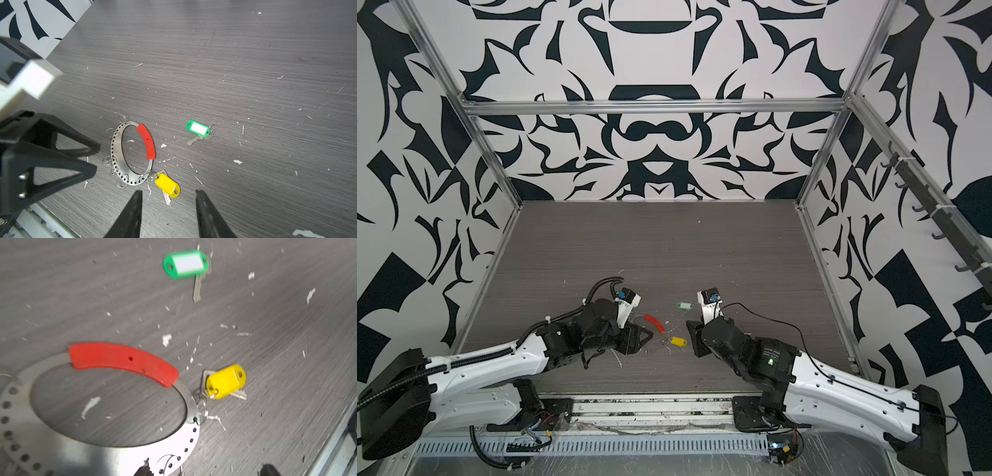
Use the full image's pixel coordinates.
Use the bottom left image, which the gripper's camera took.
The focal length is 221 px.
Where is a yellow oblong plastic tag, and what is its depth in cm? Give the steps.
Location: (225, 381)
Opposite edges: (220, 370), (230, 394)
Apparent span = sqrt((230 - 220)^2 + (394 - 370)^2) = 26 px
Physical span ≈ 2.4 cm
Distance from the camera = focal length * physical span / apparent span = 221 * 2.4 / 26 = 20.4 cm
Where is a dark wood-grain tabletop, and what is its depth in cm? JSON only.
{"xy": [52, 266], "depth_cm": 16.0}
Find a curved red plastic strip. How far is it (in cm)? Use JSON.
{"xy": [123, 364], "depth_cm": 16.8}
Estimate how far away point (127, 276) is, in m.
0.187
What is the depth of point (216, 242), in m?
0.247
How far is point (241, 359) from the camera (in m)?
0.231
